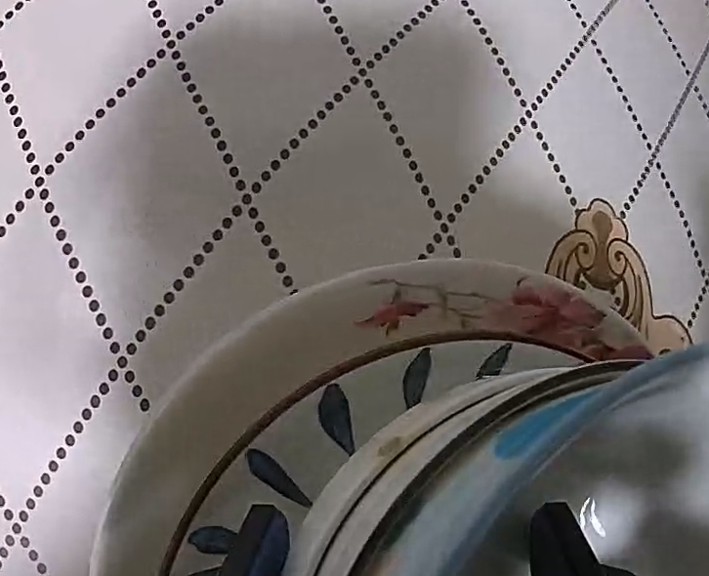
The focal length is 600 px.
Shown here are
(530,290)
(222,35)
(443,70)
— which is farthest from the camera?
(443,70)

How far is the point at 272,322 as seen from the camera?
14.2 centimetres

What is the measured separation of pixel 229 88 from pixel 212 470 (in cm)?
12.3

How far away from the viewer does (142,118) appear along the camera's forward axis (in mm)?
180

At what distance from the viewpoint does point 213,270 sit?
18.1 centimetres

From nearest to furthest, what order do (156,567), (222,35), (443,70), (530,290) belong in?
(156,567) < (530,290) < (222,35) < (443,70)

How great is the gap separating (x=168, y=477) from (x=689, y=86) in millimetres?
286

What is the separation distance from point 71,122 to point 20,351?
73 mm

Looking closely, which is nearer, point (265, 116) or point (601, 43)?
point (265, 116)

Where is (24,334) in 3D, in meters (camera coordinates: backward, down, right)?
(-0.162, 0.011, -0.100)

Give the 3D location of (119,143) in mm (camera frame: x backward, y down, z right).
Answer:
(-178, -47, -75)

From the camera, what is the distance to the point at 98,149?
175 millimetres

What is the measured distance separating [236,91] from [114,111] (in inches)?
1.60

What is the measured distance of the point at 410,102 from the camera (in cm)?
20.8

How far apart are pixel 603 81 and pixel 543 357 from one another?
0.145m

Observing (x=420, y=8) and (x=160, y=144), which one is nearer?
(x=160, y=144)

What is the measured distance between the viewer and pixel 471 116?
0.215 metres

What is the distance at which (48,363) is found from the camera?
6.40 inches

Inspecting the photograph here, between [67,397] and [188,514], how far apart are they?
0.063m

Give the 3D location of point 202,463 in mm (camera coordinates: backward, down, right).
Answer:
(-130, 39, -35)

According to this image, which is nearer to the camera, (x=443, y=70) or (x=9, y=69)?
(x=9, y=69)

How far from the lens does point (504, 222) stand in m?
0.212

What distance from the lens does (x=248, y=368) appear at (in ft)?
0.452
